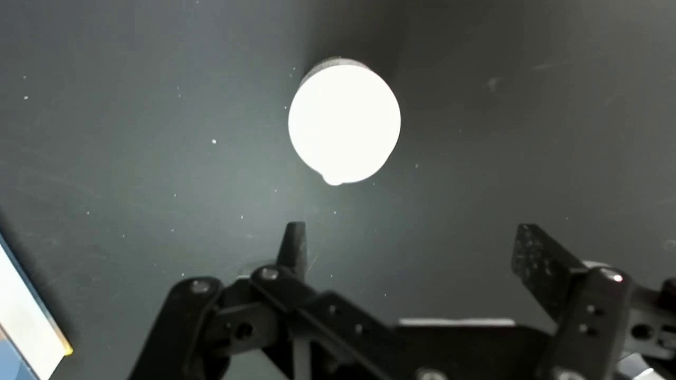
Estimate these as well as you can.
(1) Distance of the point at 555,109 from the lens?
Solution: about 269 mm
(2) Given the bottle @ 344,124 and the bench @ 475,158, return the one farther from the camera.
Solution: the bench
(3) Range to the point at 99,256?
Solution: about 301 mm
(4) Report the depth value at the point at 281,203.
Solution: about 289 mm
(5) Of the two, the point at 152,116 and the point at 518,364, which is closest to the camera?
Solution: the point at 518,364
